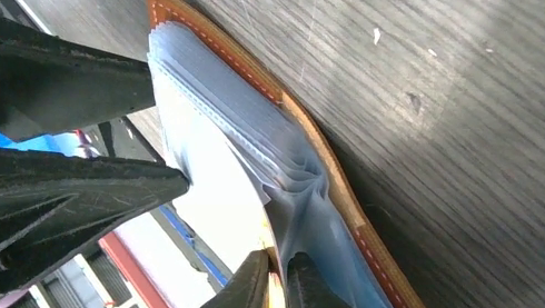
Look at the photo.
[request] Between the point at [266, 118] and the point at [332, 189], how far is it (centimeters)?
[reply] 2.6
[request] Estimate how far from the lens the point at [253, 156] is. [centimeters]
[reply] 12.8
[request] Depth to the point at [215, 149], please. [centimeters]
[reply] 13.9
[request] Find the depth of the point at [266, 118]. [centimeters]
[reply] 13.2
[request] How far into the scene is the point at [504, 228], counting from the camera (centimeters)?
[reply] 9.4
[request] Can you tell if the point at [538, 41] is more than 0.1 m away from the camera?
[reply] No.
